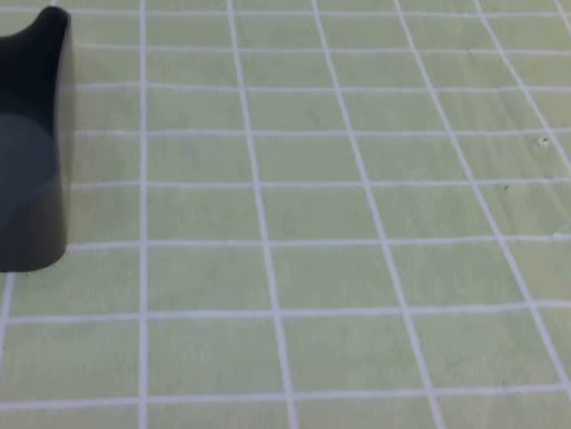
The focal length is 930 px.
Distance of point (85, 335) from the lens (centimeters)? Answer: 33.5 centimeters
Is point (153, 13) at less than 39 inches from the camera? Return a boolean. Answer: true
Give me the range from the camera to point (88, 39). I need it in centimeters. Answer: 49.4 centimeters
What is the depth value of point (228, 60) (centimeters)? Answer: 49.1 centimeters
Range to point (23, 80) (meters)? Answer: 0.448 meters
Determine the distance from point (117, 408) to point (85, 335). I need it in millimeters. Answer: 35 millimeters
